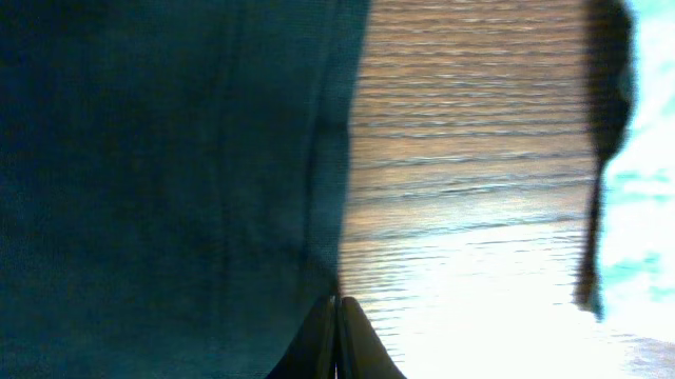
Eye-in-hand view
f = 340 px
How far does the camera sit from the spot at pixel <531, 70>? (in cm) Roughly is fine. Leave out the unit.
9
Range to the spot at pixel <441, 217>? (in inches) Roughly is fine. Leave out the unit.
4
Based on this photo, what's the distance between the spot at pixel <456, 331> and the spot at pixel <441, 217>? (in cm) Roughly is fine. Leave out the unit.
4
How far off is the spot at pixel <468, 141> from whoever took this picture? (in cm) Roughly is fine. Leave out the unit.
9
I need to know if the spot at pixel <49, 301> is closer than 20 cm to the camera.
Yes
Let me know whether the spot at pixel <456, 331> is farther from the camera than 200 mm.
No
